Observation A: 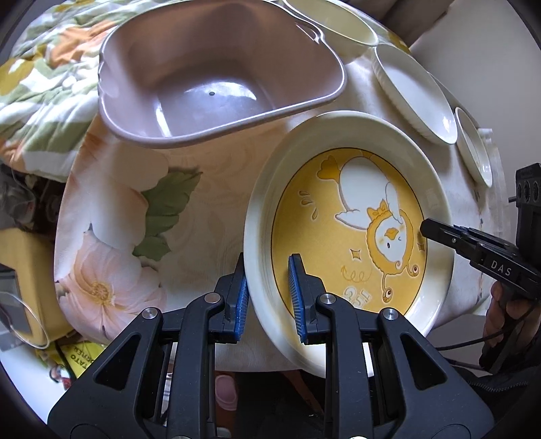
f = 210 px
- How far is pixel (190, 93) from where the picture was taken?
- 5.7 in.
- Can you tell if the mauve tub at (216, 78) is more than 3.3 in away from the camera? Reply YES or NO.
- YES.
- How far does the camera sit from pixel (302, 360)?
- 3.5 in.
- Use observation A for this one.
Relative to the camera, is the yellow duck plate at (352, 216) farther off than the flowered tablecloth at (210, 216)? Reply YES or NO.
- YES.
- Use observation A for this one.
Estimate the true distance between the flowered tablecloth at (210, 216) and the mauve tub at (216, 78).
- 4.8 in.
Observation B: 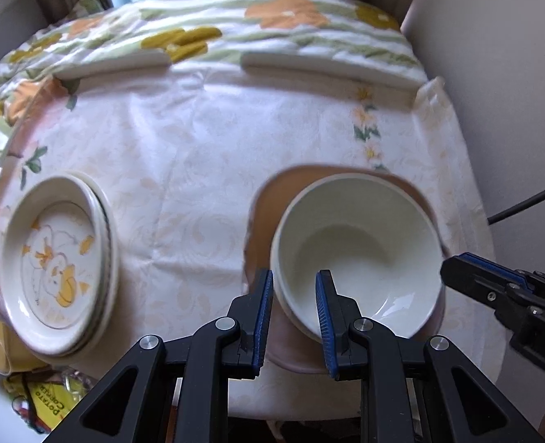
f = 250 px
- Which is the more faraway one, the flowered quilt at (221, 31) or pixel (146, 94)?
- The flowered quilt at (221, 31).
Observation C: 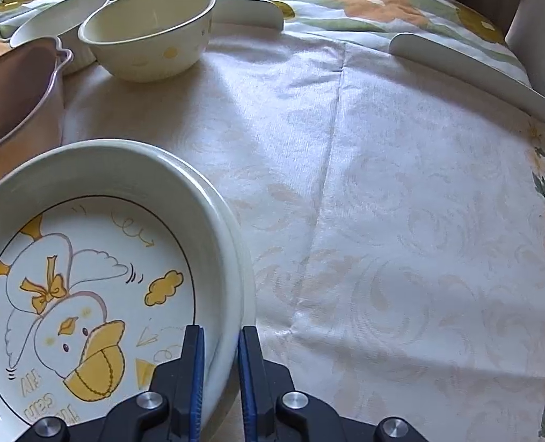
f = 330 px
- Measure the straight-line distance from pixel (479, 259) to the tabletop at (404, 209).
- 2.5 in.
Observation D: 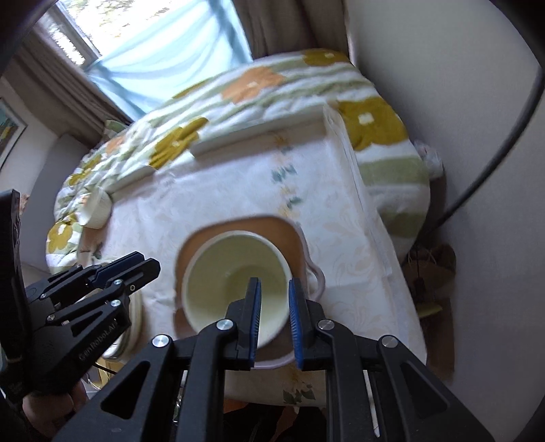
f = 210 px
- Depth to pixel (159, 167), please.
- 28.2 in.
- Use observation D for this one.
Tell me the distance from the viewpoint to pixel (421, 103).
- 18.7 in.
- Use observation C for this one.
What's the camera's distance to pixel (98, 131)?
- 8.8 in.
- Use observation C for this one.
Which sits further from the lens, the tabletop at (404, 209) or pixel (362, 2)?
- Pixel (362, 2).
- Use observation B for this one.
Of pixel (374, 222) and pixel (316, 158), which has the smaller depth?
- Pixel (374, 222).
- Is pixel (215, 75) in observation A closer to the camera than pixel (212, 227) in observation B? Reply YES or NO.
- YES.
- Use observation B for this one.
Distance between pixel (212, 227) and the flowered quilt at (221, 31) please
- 28.6 in.
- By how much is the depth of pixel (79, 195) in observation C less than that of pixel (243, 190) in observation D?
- 5.8 in.
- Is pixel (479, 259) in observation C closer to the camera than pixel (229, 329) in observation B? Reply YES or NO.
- NO.
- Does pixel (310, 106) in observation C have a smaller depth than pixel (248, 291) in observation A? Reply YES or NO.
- NO.
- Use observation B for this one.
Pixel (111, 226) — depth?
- 7.4 in.
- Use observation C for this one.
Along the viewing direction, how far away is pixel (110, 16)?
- 9.2 in.
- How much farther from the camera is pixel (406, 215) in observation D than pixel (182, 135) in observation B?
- 7.1 in.
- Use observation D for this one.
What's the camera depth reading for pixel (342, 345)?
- 2.5 in.
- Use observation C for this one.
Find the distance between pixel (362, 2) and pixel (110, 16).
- 28.4 in.
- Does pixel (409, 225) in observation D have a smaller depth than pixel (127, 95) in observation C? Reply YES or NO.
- NO.
